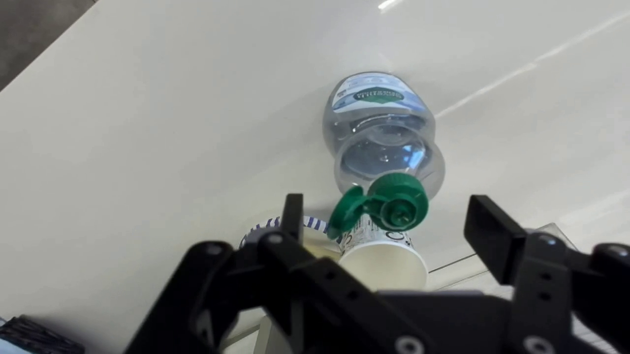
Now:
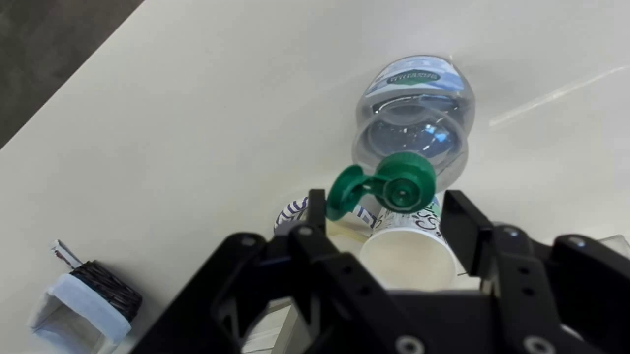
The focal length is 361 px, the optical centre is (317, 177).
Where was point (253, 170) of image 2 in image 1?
[207, 196]
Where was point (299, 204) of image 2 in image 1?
[263, 227]
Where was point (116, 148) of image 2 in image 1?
[43, 185]
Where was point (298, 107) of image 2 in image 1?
[252, 127]
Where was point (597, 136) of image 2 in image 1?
[531, 136]
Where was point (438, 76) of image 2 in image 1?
[401, 96]
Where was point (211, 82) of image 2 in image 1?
[154, 106]
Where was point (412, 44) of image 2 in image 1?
[363, 60]
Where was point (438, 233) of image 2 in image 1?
[408, 242]
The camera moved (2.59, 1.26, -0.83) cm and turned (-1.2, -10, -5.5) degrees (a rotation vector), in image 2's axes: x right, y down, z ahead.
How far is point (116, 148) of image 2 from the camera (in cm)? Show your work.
Same point in image 1: (43, 185)
Lens distortion: small
Without the rotation = (43, 185) rotated by (1.2, 10, 5.5) degrees = (132, 156)
Disparity in x = 132 − 116 = 16 px
Pixels from centre = 132 − 317 = -185 px
Depth = (focal length × move right − pixels from centre × move ahead) / disparity = (361 × 2.59 − (-185) × (-0.83)) / 16 = (934.99 − 153.55) / 16 = 781.44 / 16 = 48.8 cm
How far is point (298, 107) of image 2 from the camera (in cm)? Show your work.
Same point in image 1: (252, 127)
Lens distortion: small
Without the rotation = (252, 127) rotated by (1.2, 10, 5.5) degrees = (321, 117)
Disparity in x = 321 − 298 = 23 px
Pixels from centre = 321 − 317 = 4 px
Depth = (focal length × move right − pixels from centre × move ahead) / disparity = (361 × 2.59 − 4 × (-0.83)) / 23 = (934.99 − (-3.32)) / 23 = 938.31 / 23 = 40.8 cm
